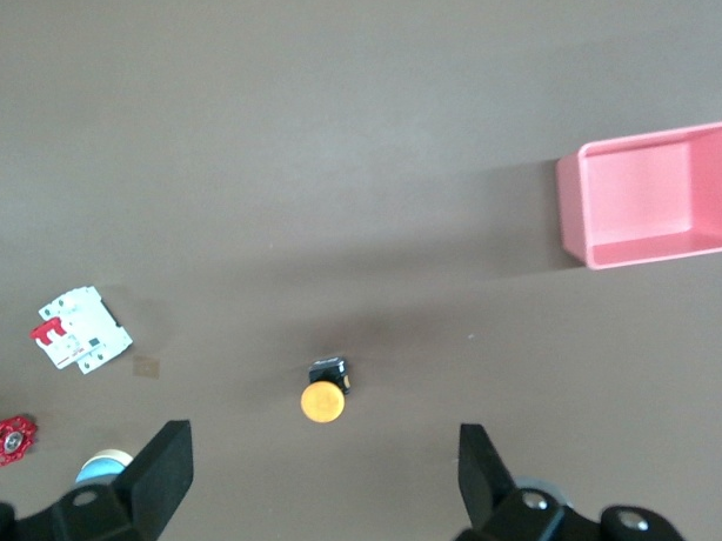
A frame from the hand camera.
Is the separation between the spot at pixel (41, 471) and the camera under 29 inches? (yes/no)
Yes.
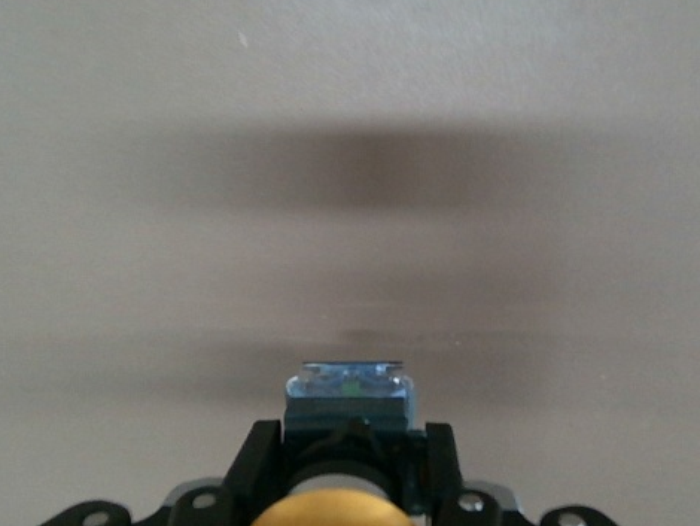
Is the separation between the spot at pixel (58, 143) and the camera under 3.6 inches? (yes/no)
No.
